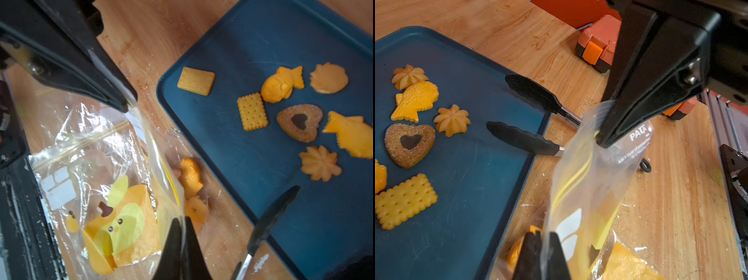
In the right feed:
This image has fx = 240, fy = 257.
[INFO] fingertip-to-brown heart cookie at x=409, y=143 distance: 21.7 cm.
